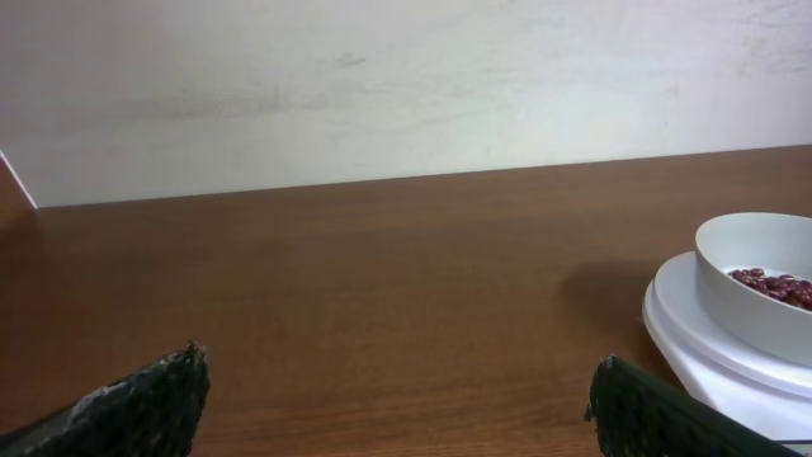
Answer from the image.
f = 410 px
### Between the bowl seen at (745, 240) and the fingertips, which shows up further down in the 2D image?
The fingertips.

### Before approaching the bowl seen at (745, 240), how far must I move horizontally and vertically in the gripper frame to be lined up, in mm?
Right by 254 mm and down by 70 mm.

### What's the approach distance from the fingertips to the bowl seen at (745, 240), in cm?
Roughly 20.1 cm.

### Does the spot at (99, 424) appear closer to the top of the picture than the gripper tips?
No.

